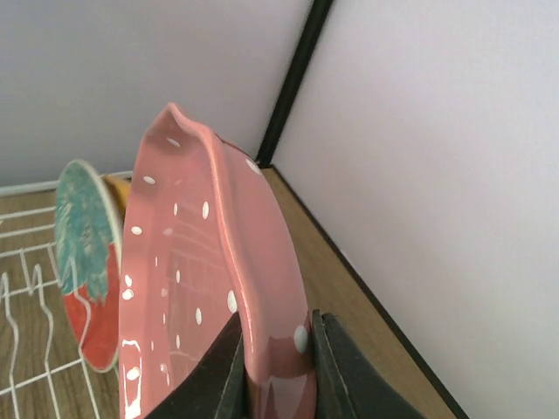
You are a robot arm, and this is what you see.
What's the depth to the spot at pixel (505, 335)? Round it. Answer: 46 cm
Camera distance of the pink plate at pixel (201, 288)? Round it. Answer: 17 cm
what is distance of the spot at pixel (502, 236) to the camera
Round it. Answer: 44 cm
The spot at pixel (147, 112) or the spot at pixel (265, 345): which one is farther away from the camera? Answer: the spot at pixel (147, 112)
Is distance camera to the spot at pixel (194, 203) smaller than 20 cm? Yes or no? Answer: yes
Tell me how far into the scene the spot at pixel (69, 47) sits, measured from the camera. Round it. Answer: 47 cm
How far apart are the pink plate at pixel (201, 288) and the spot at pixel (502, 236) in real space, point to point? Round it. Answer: 43 cm
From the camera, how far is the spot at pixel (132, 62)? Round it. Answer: 52 cm
